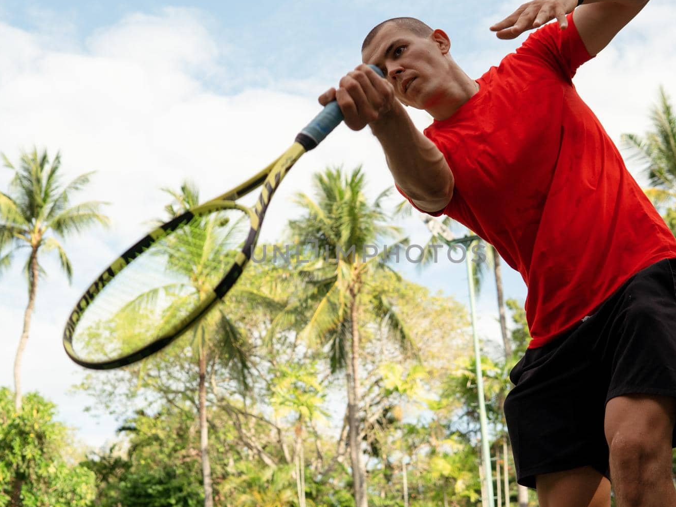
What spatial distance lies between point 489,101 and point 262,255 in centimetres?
2831

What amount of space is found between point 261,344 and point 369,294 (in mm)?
6671

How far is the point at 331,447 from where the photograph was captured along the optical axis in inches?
1431

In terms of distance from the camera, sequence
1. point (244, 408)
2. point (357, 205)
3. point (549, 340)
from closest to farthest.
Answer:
point (549, 340), point (357, 205), point (244, 408)

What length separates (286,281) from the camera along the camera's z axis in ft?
97.5

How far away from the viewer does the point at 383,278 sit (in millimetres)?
30113

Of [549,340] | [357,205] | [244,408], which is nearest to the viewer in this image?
[549,340]

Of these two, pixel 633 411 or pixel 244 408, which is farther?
pixel 244 408

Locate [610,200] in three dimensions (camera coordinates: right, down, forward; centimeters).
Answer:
(75, -14, 205)

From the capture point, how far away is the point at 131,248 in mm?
2579

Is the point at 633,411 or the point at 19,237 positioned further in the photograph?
the point at 19,237

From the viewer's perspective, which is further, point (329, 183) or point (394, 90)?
point (329, 183)

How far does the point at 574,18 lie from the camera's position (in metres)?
2.30

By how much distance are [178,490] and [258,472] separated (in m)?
3.55

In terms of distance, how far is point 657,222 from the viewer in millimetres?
2041

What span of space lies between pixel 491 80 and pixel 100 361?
1.46m

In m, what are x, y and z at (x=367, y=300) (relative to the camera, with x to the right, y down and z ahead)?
(1.07, 1.72, 27.61)

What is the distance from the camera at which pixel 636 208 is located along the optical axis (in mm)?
2037

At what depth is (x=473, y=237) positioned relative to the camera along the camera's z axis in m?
17.1

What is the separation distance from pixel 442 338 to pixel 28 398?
17.3 meters

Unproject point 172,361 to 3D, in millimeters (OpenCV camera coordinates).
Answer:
(-6954, 4534, 32031)

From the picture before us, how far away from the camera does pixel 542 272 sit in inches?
82.0

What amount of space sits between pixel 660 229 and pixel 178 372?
1259 inches
